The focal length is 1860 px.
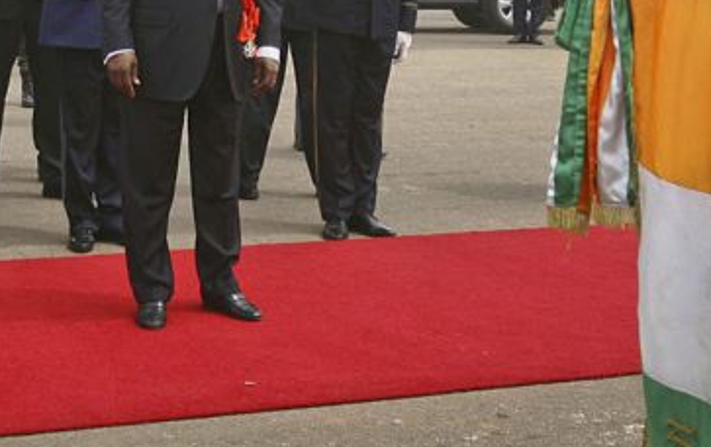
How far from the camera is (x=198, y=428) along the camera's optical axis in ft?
17.3

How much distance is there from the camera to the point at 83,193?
312 inches

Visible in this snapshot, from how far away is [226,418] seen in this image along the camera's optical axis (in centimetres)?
539

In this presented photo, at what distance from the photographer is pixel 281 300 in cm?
692

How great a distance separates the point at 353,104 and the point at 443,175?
2.07 metres

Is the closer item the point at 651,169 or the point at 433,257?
the point at 651,169

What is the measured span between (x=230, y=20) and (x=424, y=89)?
8.89m

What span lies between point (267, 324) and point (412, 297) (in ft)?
2.43

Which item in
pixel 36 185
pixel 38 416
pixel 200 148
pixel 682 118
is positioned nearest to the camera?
pixel 682 118

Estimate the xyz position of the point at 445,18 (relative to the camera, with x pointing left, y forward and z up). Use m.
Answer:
(-1.21, 24.90, 2.74)

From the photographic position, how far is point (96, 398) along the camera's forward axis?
5536 millimetres

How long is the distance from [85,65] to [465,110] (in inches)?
236

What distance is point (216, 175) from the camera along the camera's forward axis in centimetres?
656

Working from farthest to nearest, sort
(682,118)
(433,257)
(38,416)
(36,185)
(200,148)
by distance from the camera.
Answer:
1. (36,185)
2. (433,257)
3. (200,148)
4. (38,416)
5. (682,118)

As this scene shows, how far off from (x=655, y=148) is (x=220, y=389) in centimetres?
251

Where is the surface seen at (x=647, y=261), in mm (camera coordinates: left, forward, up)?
(-541, 3466, -70)

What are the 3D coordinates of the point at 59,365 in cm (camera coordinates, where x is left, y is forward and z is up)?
(94, 593, -45)

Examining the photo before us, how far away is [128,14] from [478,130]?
6.37 m

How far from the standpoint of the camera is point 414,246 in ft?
26.6

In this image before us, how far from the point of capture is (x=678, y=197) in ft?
11.0

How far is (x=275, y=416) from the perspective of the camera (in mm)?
5422

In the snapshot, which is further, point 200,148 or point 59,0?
point 59,0
